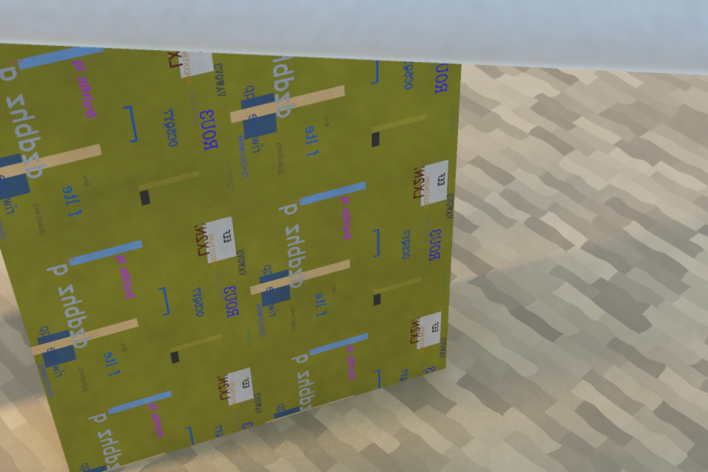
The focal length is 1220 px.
How far does the camera sit from point column 222, row 319, in inches? Round it.
~23 inches
please estimate depth for point column 378, row 54
Measure in inches. Round it.
~13 inches
How far from the camera would you say point column 664, row 63 is, in inches? Round it.
~13 inches
How far is point column 247, row 375 from me, looking through this camera, in inches? Round it.
~24 inches
Distance between point column 247, row 375 and point column 378, row 54 please
Measure in inches. Round it.
~12 inches
How far would I have to move to get from point column 81, row 113 to point column 222, row 319 in a straight line, in inches? Round it.
~6 inches
Quick one: depth of point column 81, row 113, in inches? Round it.
~19 inches
Which is at less depth: point column 29, row 377 or point column 17, row 117?
Point column 17, row 117
